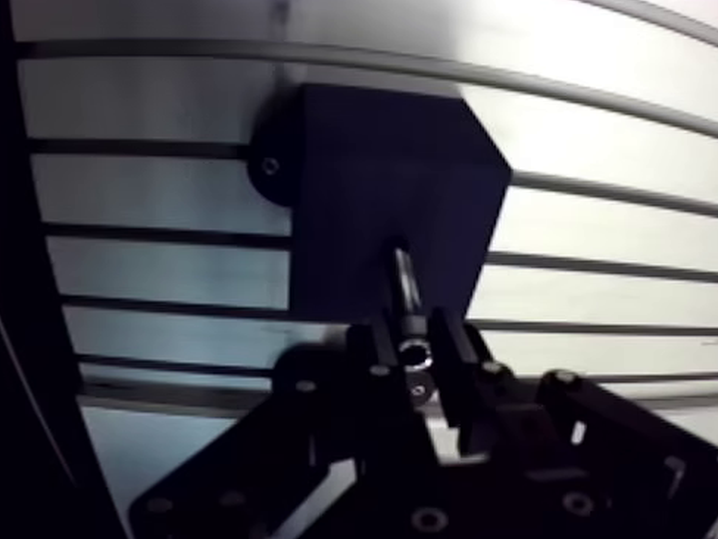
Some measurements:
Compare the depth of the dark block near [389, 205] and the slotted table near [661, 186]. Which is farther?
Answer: slotted table
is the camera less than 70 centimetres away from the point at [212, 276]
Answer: Yes.
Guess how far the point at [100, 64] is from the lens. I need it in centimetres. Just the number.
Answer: 21.8
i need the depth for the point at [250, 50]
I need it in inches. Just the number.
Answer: 9.0
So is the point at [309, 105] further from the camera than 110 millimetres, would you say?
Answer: Yes.
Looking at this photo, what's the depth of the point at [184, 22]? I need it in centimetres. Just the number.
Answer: 21.3
